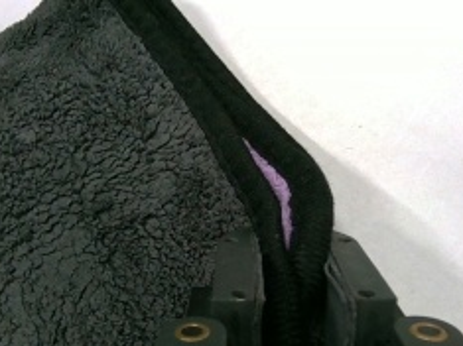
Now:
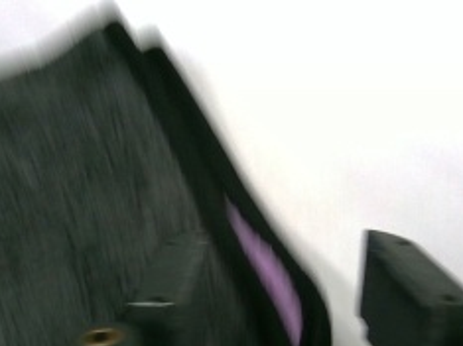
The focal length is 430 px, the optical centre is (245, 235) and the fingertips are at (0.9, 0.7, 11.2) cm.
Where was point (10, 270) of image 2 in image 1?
[25, 244]
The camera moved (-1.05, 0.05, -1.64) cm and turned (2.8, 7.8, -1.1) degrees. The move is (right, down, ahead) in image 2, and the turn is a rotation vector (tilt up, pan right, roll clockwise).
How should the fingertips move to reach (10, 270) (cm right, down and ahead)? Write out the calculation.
Same point in image 1: (25, 244)
Lens distortion: small
With the camera's turn undone = (25, 244) rotated by (-2.8, -7.8, 1.1) degrees = (-56, 262)
Shift in x = -56 - 10 = -66 px
Pixels from centre = -56 - 245 = -301 px
Depth = (focal length * move right - pixels from centre * move ahead) / shift = (430 * (-1.05) - (-301) * (-1.64)) / (-66) = (-451.5 - 493.64) / (-66) = -945.14 / (-66) = 14.3 cm
Right of the camera = (x - centre x) * depth / focal length = (10 - 245) * 14.3 / 430 = -7.8 cm
Down from the camera = (y - centre y) * depth / focal length = (270 - 235) * 14.3 / 430 = 1.2 cm
From the fingertips = (right, down, depth) - fingertips = (-7.8, 1.2, 14.3) - (0.9, 0.7, 11.2) = (-8.7, 0.5, 3.1) cm
Between the fingers? no
